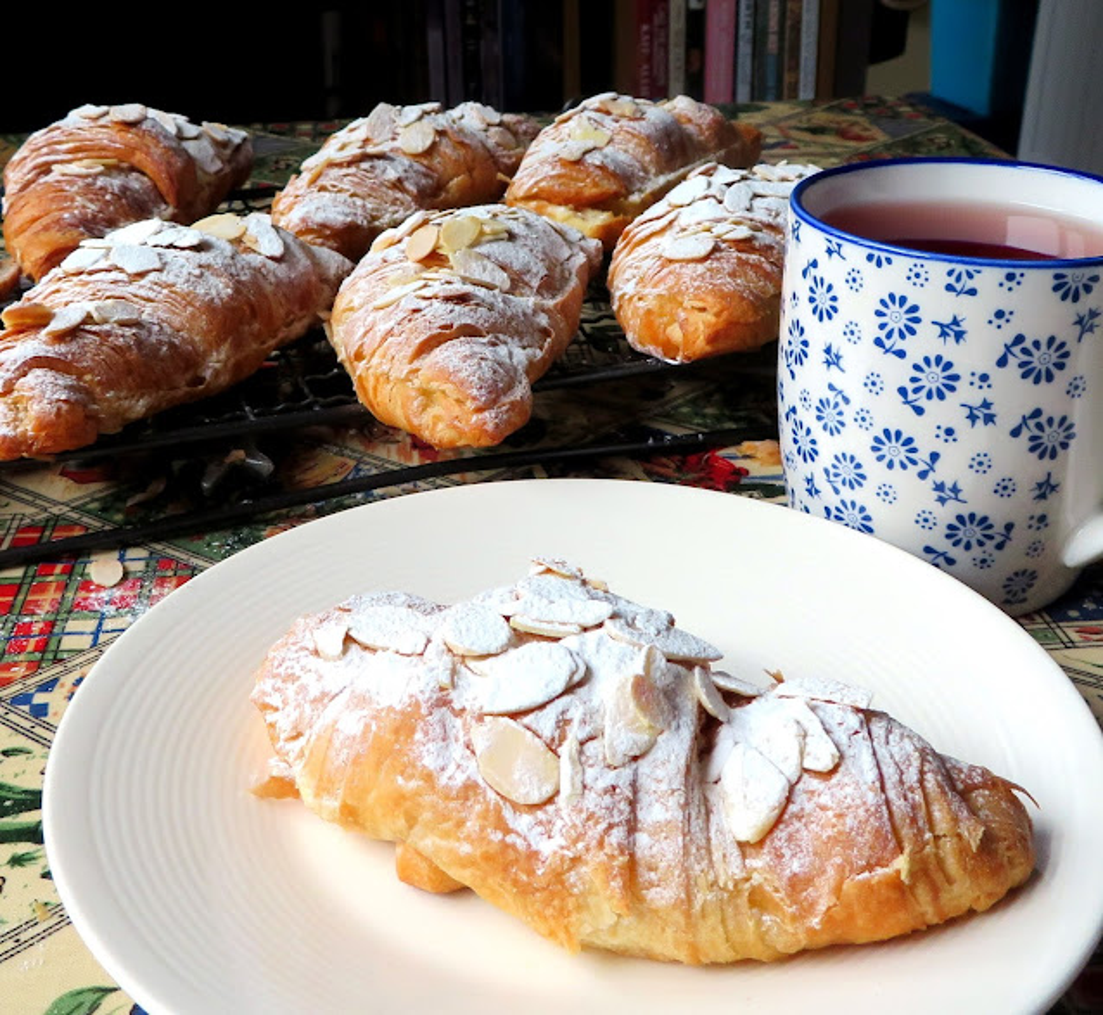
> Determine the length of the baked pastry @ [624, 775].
5.4 in
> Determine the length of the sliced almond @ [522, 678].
0.8 in
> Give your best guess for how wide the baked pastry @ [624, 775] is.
2.4 in
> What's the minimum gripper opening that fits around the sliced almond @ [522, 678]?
0.4 in
